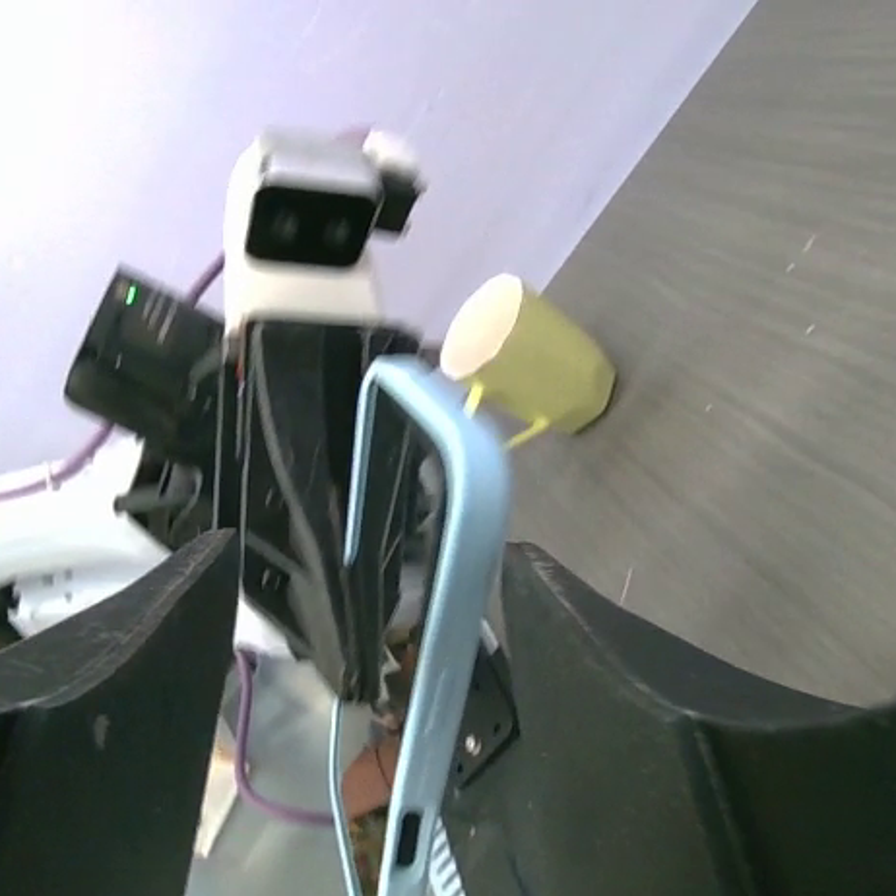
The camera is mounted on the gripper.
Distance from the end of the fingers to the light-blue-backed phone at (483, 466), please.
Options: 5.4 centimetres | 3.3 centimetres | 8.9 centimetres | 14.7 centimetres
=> 3.3 centimetres
